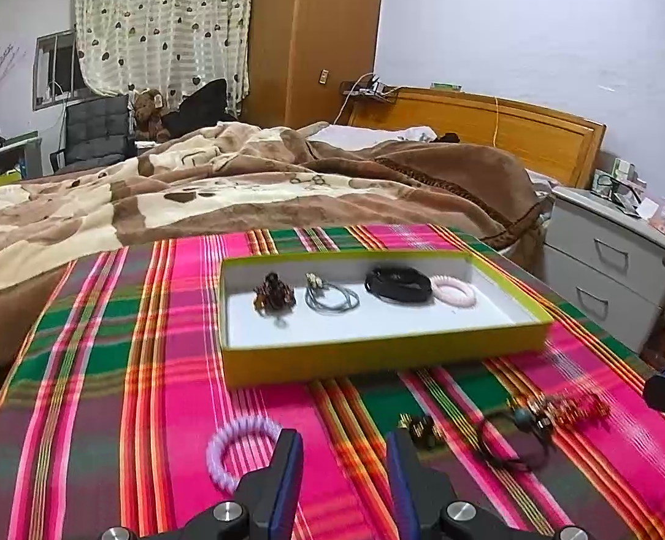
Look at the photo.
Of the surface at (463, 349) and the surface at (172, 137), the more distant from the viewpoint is the surface at (172, 137).
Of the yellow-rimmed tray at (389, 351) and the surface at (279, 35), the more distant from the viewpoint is the surface at (279, 35).
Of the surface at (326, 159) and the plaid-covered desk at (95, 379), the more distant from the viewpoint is the surface at (326, 159).
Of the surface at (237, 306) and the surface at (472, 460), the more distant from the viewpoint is the surface at (237, 306).
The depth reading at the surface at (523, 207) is 0.914 m.
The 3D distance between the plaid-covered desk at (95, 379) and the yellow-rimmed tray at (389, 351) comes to 0.221 m.
